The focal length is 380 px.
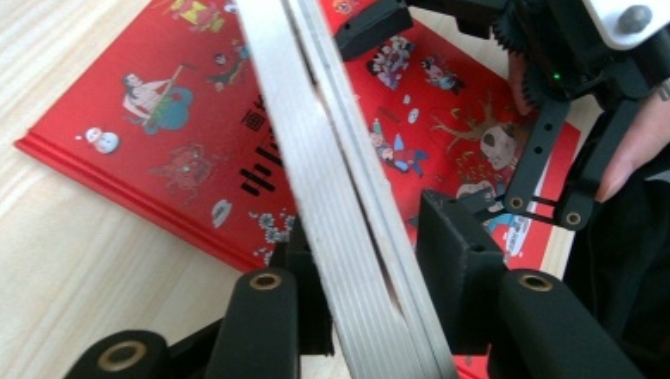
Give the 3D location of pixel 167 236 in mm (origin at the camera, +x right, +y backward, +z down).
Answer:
(-76, -172, 22)

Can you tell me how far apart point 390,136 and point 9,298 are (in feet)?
0.60

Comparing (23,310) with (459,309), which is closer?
(459,309)

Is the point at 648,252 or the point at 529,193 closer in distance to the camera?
the point at 529,193

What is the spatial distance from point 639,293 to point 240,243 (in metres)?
0.30

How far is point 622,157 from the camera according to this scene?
15.2cm

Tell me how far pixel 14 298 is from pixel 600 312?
1.173 ft

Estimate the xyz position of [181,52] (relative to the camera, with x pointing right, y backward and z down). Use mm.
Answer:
(-74, -184, -66)

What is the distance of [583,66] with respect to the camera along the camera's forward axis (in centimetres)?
14.1

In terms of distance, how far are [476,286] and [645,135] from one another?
0.13 metres

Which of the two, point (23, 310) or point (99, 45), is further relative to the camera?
point (99, 45)

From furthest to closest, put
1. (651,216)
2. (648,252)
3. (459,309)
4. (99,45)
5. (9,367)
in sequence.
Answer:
(651,216) > (648,252) > (99,45) > (9,367) > (459,309)

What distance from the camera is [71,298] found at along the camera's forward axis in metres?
0.16

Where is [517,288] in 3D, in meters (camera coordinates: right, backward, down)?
(0.033, -0.066, 0.018)

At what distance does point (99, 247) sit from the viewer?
0.538 feet

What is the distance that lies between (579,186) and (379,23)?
115 mm

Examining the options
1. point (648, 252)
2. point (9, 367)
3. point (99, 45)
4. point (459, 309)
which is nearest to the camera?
point (459, 309)

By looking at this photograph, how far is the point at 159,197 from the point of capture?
0.17 m

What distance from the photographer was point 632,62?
138 millimetres

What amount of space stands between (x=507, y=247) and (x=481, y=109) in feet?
0.27

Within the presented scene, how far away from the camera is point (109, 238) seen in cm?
16.6

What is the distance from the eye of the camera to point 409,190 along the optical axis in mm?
195

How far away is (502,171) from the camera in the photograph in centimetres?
21.2
